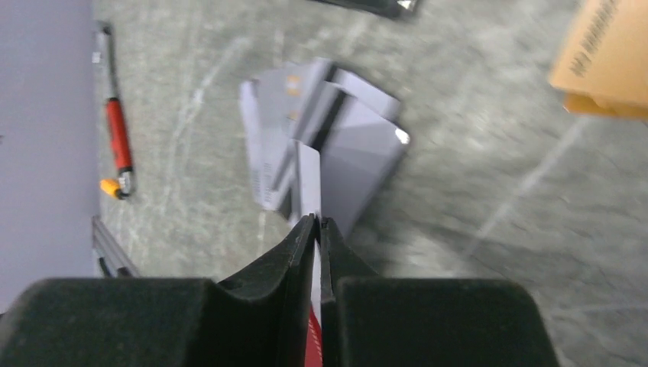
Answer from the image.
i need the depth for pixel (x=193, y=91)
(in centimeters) 30.7 cm
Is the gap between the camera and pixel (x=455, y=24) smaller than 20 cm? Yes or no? yes
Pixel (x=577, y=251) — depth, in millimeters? 114 mm
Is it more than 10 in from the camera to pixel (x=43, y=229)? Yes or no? yes
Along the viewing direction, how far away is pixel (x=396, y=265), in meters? 0.167 m
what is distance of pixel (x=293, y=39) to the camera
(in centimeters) 20.7 cm
